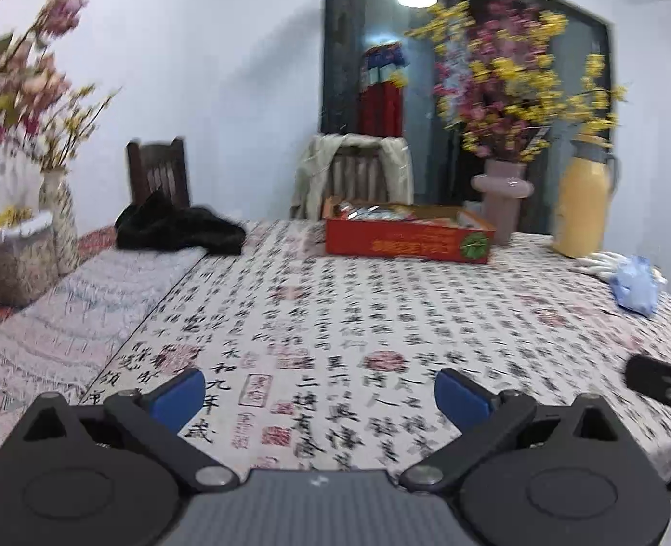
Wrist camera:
Euclidean distance the spot at 574,233 to the spot at 86,234 (inches) = 46.8
camera proximity the spot at 570,66 vs the spot at 489,282 = spot at 489,282
measured depth of the spot at 574,233 (inches) = 28.7
